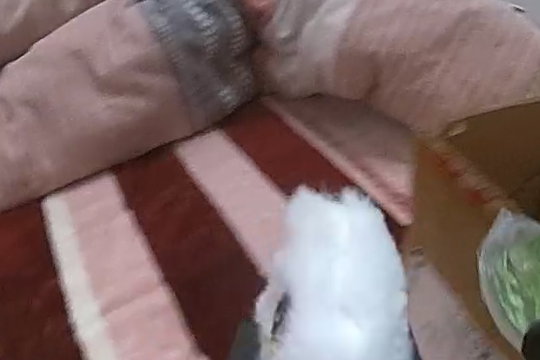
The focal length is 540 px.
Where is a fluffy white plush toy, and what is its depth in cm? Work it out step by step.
Position in the image: (333, 306)
Opposite edges: (260, 341), (409, 336)
Apparent span = sqrt((409 - 260)^2 + (341 - 336)^2) = 149 px
Real span: about 2.8 cm
Depth = focal length * real span / apparent span = 540 * 2.8 / 149 = 10.1 cm
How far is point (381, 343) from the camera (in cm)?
9.4
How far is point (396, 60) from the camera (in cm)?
49.9
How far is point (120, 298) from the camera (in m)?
0.392
